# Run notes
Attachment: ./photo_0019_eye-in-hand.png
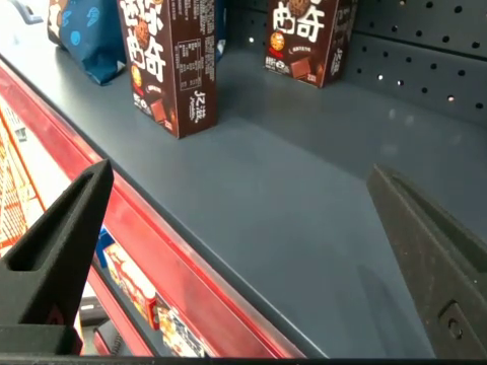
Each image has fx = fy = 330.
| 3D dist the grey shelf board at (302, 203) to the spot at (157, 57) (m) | 0.180 |
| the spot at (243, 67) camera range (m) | 0.456 |
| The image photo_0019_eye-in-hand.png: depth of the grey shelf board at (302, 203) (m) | 0.261 |
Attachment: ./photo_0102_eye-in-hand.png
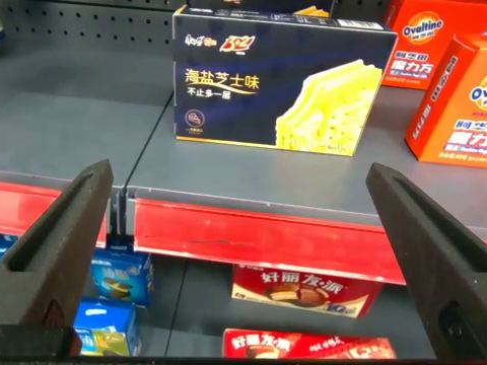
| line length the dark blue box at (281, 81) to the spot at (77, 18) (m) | 0.350 |
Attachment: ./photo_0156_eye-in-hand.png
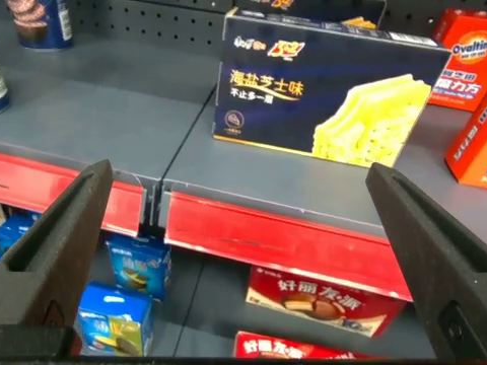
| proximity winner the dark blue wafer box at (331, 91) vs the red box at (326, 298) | dark blue wafer box |
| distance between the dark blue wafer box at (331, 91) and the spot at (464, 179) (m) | 0.151 |
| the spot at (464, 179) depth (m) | 0.321 |
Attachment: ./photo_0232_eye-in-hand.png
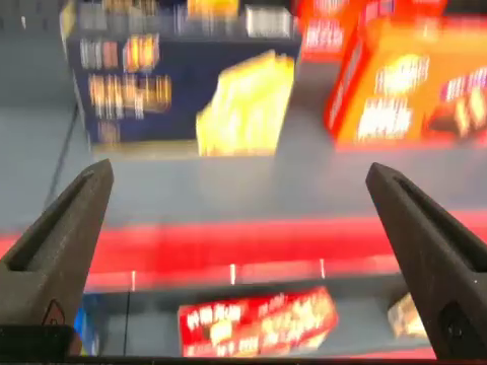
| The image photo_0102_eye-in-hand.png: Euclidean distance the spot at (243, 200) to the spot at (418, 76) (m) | 0.337 |
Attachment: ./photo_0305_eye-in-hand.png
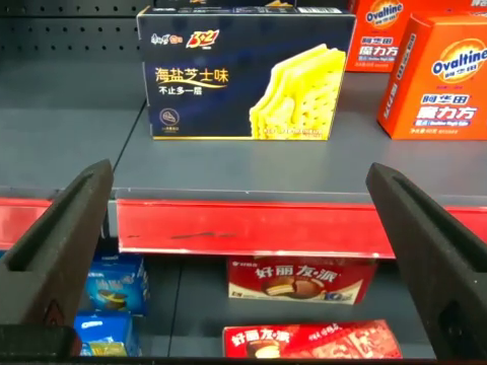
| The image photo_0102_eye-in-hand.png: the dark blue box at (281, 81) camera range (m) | 0.288 |
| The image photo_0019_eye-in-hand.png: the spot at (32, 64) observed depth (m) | 0.451 |
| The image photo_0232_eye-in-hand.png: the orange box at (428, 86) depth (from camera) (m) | 0.310 |
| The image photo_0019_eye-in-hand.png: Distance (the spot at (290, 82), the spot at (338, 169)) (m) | 0.175 |
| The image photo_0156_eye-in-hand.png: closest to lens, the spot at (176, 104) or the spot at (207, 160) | spot at (207, 160) |
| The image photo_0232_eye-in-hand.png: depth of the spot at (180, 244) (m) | 0.256 |
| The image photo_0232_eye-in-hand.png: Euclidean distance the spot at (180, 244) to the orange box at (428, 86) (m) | 0.258 |
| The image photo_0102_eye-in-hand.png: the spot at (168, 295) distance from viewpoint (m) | 0.662 |
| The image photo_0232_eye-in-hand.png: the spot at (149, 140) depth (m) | 0.300 |
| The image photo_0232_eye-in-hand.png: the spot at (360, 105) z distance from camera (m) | 0.314 |
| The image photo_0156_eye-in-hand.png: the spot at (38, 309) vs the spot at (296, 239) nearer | spot at (38, 309) |
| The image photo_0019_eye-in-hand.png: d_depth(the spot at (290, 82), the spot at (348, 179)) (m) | 0.139 |
